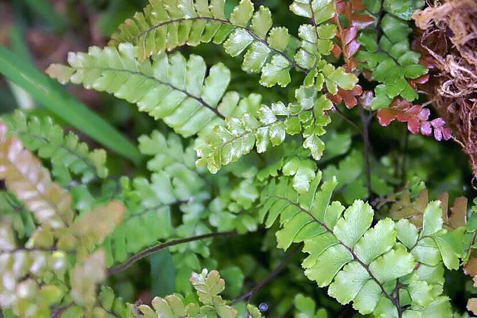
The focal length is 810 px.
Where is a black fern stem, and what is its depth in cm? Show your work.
Position in the image: (163, 246)
Opposite edges: (106, 271), (235, 231)
Span in the image = sqrt((235 - 106)^2 + (271 - 231)^2) = 135 px
Actual span: about 5.6 cm
Distance from the camera = focal length * actual span / span in the image = 810 * 5.6 / 135 = 33.6 cm
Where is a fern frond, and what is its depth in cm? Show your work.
Position in the image: (155, 85)
Opposite edges: (52, 64), (237, 104)
Span in the image = sqrt((237 - 52)^2 + (104 - 64)^2) = 189 px
Actual span: about 8.3 cm
Distance from the camera = focal length * actual span / span in the image = 810 * 8.3 / 189 = 35.6 cm
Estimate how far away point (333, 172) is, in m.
0.377
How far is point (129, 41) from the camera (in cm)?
35.4
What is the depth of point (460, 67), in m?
0.305
